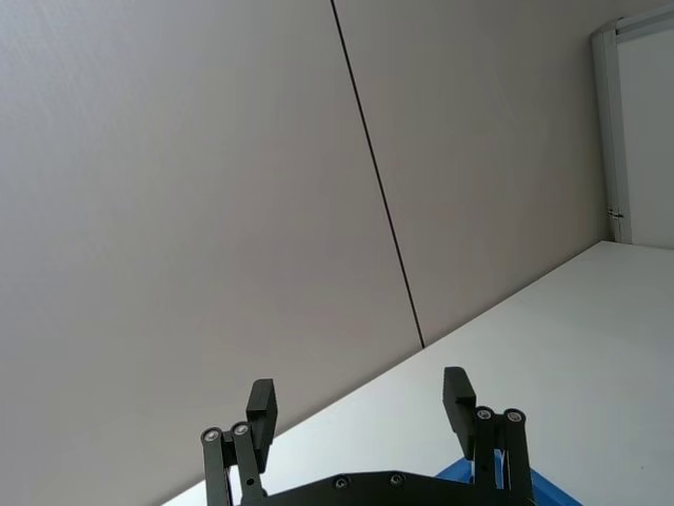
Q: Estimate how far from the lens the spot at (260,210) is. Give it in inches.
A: About 18.9 in.
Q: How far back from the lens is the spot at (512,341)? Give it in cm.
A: About 54.9 cm.
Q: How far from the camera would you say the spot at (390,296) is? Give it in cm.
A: About 58.2 cm.
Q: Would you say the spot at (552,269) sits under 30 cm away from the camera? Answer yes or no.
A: No.
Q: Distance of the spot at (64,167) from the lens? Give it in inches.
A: About 15.4 in.
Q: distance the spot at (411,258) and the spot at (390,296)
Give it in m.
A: About 0.061 m.
